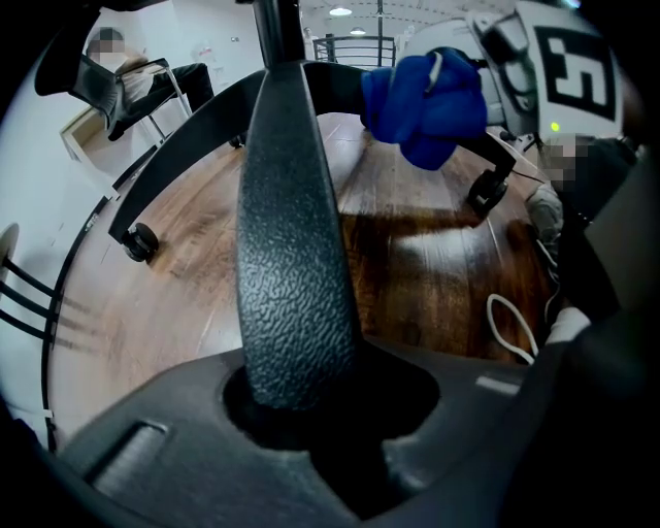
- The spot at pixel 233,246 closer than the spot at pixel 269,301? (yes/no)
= No.
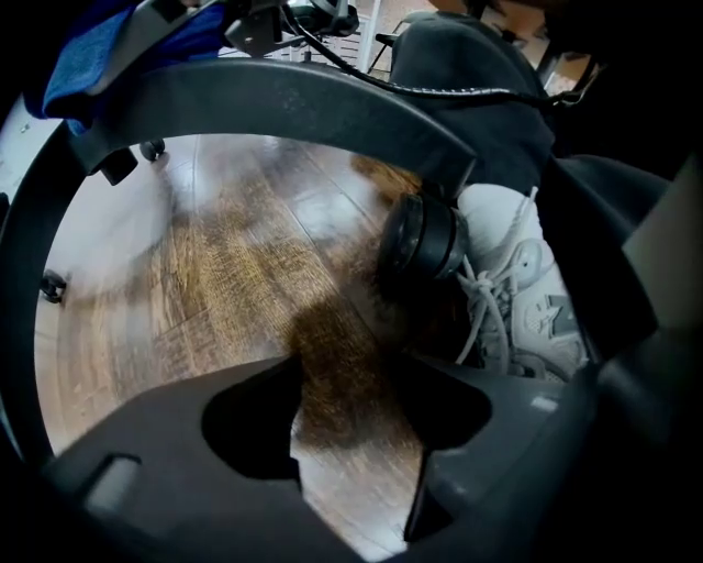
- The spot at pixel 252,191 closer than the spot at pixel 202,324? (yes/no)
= No.
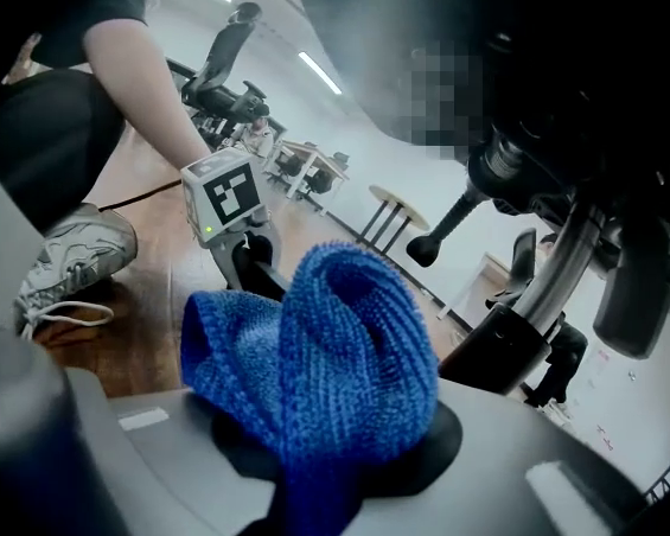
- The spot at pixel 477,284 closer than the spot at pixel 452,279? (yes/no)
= Yes.
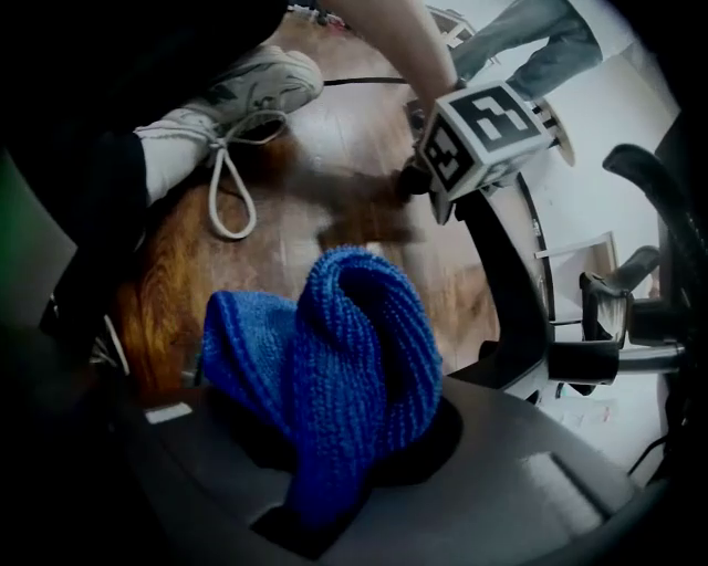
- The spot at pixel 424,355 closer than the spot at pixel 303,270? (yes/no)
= Yes.
